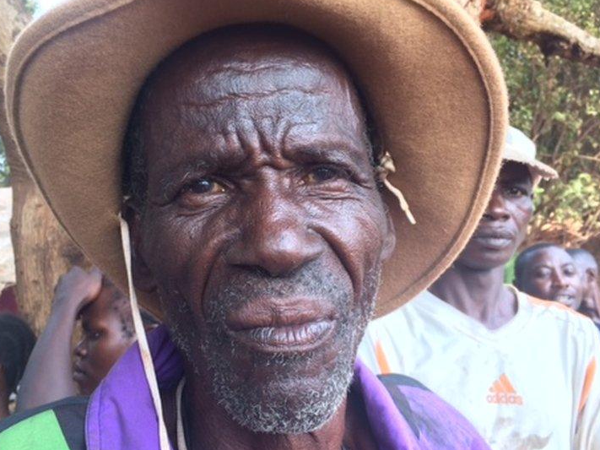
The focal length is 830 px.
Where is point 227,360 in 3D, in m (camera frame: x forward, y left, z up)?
(1.42, 0.13, -0.23)

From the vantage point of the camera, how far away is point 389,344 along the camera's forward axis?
8.63 ft

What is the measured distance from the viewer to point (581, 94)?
39.2 feet

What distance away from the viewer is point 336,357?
1465 mm

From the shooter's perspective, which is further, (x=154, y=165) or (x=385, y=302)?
(x=385, y=302)

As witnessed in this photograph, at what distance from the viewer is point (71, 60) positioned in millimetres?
1489

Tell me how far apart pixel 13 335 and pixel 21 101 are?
303 centimetres

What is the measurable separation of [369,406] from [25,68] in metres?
0.96

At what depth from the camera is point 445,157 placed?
1.82 meters

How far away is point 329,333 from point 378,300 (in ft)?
2.01

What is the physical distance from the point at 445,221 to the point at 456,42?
1.61 feet

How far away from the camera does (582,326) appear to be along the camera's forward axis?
9.21 feet

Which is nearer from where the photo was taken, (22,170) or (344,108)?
(344,108)

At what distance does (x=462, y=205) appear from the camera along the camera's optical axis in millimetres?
1903

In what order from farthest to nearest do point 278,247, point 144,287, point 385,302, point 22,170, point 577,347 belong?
point 22,170
point 577,347
point 385,302
point 144,287
point 278,247

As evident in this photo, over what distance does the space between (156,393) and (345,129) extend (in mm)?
601

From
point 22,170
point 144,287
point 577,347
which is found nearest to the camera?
point 144,287

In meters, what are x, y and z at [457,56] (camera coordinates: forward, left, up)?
(1.61, -0.30, 0.33)

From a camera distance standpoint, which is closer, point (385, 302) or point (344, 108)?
point (344, 108)

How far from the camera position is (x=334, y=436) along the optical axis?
1685mm

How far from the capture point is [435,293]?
3.06 m

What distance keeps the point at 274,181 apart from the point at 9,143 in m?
2.74

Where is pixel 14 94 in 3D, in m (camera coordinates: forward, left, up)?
(1.56, 0.54, 0.25)
